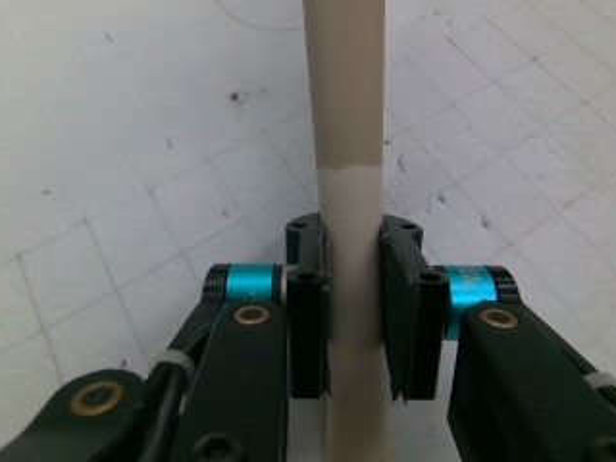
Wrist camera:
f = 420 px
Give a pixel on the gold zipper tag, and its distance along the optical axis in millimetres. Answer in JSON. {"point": null, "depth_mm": null}
